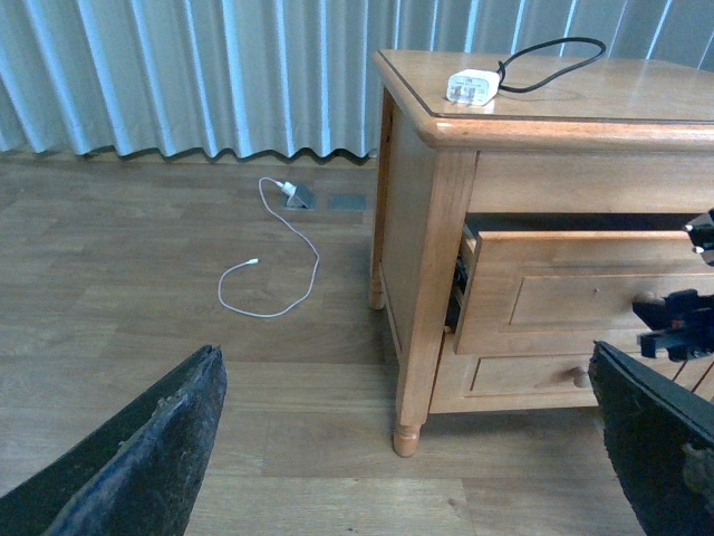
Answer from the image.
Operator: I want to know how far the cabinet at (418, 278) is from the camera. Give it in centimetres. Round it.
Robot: around 47 cm
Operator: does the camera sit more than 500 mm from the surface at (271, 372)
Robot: yes
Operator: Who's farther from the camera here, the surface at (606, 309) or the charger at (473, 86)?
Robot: the surface at (606, 309)
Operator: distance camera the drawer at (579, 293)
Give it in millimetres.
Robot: around 489 mm
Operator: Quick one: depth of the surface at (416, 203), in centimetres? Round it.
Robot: around 49 cm
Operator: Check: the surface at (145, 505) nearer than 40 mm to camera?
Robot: no
